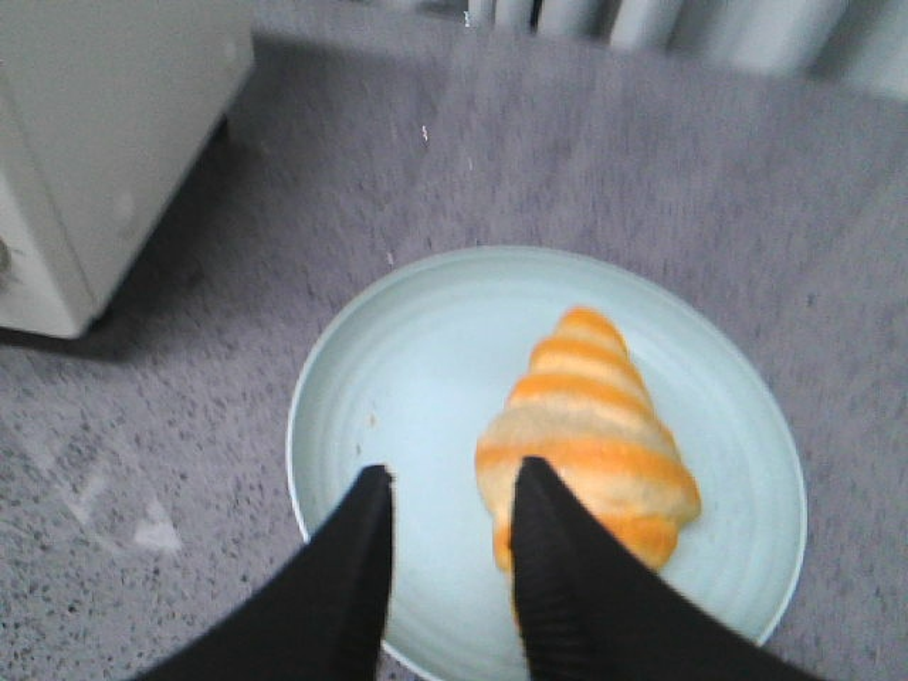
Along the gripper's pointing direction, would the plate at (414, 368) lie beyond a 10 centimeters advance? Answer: Yes.
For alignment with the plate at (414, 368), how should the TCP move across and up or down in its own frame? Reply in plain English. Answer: The alignment correction needed for the plate at (414, 368) in the gripper's frame is 1.8 centimeters left and 5.6 centimeters down.
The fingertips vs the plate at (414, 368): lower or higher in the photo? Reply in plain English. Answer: In the photo, the fingertips appear lower than the plate at (414, 368).
